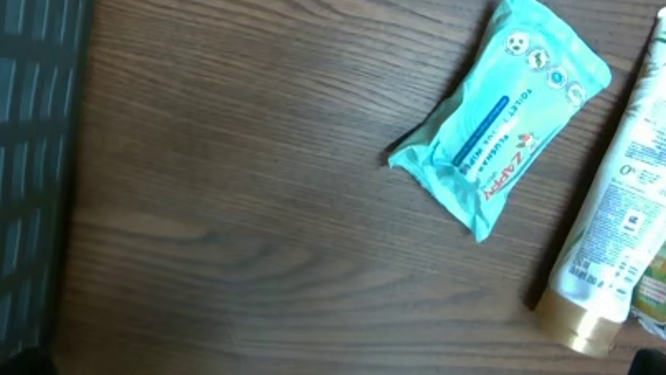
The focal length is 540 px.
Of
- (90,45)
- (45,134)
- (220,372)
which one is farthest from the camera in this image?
(220,372)

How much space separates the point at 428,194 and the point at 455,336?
0.325 feet

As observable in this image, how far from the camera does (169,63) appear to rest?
33.3 cm

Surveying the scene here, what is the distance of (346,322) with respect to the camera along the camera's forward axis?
1.177 feet

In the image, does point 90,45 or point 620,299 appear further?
point 90,45

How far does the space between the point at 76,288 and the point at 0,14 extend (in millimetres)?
205

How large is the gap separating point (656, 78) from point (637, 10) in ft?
0.15

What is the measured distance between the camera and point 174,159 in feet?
1.12

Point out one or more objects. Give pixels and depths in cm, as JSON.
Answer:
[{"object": "wipes pack", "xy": [499, 109], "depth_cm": 30.5}]

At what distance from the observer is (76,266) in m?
0.35

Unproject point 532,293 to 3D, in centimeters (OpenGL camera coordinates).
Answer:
(13.3, -7.0, -35.6)

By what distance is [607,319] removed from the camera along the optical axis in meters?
0.31

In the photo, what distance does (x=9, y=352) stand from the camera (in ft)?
0.89

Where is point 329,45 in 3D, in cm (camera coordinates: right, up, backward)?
(-0.2, 8.8, -33.2)

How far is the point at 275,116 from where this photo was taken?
33.8 centimetres

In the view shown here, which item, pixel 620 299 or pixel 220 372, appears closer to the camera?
pixel 620 299

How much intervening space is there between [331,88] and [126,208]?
15.3 centimetres

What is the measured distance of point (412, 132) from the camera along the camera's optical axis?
340 mm
